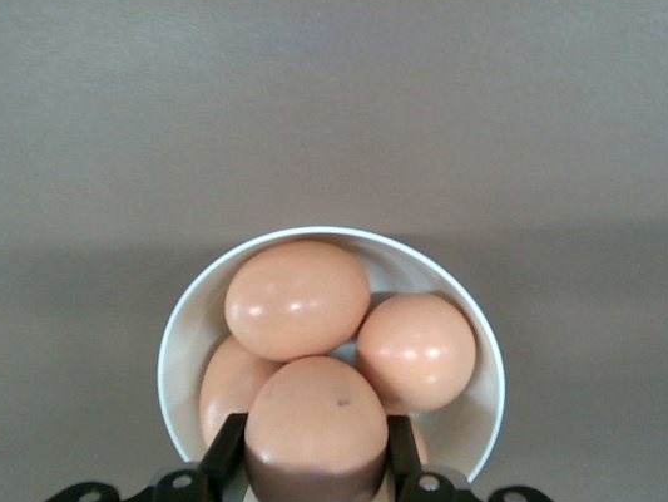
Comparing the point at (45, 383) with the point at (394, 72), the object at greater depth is the point at (45, 383).
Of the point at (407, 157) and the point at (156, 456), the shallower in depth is the point at (407, 157).
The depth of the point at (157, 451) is 230 mm.
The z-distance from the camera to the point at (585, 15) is 171 mm.
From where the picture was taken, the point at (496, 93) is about 180 mm away.
